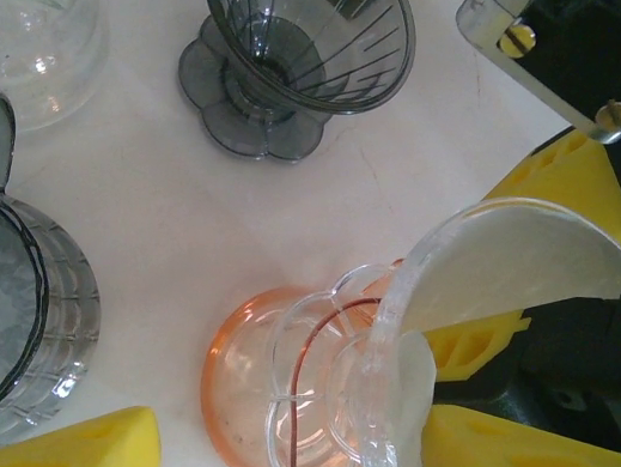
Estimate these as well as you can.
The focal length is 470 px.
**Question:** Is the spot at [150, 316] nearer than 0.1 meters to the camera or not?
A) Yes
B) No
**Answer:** B)

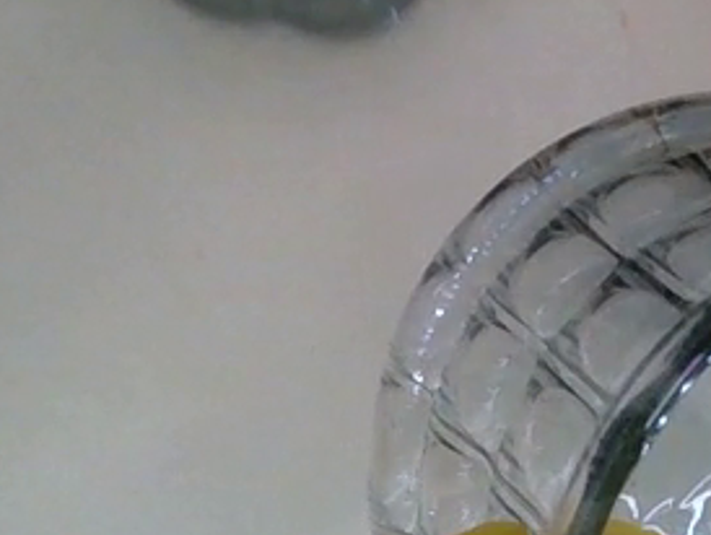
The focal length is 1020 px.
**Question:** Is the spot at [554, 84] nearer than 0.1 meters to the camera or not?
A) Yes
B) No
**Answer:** B)

